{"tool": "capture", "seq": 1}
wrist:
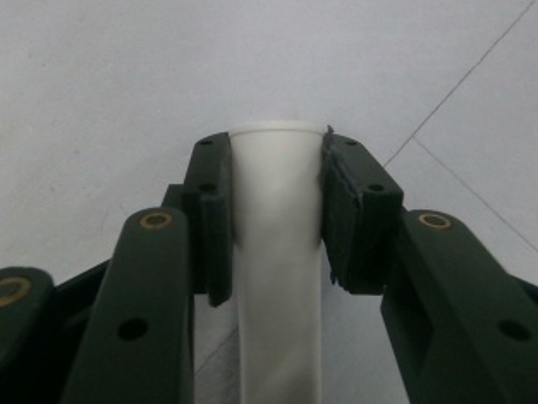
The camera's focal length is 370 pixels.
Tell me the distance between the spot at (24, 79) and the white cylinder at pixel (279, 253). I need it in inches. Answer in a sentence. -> From the spot at (24, 79) to the white cylinder at pixel (279, 253) it is 3.6 inches.
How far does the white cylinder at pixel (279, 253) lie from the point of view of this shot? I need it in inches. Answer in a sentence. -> From the viewpoint of this photo, the white cylinder at pixel (279, 253) is 3.2 inches away.
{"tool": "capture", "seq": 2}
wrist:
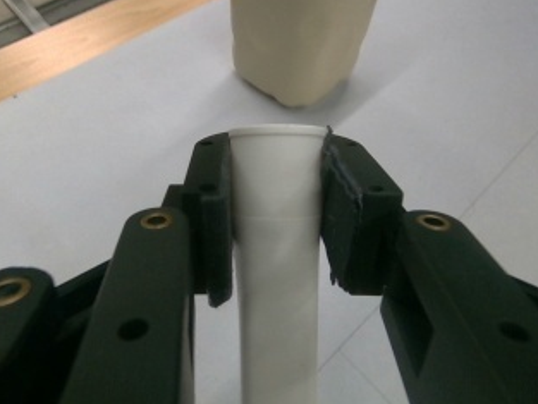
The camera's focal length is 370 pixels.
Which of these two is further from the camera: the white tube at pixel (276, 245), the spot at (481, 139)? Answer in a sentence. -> Of the white tube at pixel (276, 245) and the spot at (481, 139), the more remote from the camera is the spot at (481, 139).
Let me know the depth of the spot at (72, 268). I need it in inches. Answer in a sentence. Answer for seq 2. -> The estimated depth of the spot at (72, 268) from the camera is 8.4 inches.
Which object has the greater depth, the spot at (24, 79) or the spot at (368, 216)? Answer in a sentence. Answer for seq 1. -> Of the spot at (24, 79) and the spot at (368, 216), the one farther from the camera is the spot at (24, 79).
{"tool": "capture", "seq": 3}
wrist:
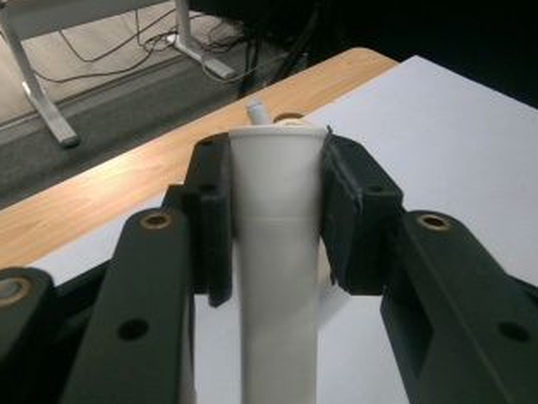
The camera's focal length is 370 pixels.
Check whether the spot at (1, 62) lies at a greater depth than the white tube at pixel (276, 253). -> yes
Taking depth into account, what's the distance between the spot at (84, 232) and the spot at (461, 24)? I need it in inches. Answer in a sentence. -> Measured point to point, the spot at (84, 232) and the spot at (461, 24) are 48.6 inches apart.
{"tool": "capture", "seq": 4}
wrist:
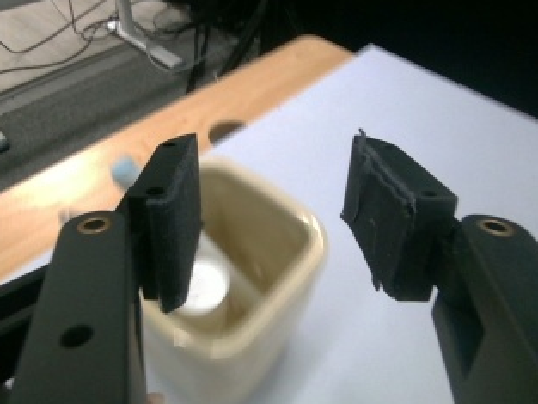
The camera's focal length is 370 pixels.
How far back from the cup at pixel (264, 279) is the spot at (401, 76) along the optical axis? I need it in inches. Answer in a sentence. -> The offset in depth of the spot at (401, 76) relative to the cup at pixel (264, 279) is 9.6 inches.
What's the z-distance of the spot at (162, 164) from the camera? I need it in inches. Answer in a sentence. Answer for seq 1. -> The spot at (162, 164) appears at a camera distance of 4.2 inches.
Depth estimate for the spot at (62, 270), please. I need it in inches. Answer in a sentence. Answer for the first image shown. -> The distance from the camera to the spot at (62, 270) comes out to 4.2 inches.
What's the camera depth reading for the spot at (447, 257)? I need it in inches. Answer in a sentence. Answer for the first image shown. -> The spot at (447, 257) is at a depth of 2.8 inches.
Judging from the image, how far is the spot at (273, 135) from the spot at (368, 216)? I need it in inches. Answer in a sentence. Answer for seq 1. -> From the spot at (273, 135) to the spot at (368, 216) it is 1.0 inches.
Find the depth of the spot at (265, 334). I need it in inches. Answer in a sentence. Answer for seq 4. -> The spot at (265, 334) sits 5.7 inches from the camera.
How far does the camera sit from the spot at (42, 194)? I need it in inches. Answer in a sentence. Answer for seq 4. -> Relative to the camera, the spot at (42, 194) sits at a depth of 12.5 inches.
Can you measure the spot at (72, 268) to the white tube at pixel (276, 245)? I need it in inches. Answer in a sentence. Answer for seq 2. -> The straight-line distance between the spot at (72, 268) and the white tube at pixel (276, 245) is 6.4 inches.
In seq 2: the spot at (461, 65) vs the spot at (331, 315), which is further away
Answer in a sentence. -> Measured from the camera, the farther of the spot at (461, 65) and the spot at (331, 315) is the spot at (461, 65).
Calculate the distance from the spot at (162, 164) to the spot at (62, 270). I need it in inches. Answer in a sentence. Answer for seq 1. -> The straight-line distance between the spot at (162, 164) and the spot at (62, 270) is 1.7 inches.
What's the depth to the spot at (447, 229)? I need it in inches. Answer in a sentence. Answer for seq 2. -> In camera coordinates, the spot at (447, 229) has a depth of 3.1 inches.
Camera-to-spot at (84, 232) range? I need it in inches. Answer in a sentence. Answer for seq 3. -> The spot at (84, 232) appears at a camera distance of 13.6 inches.
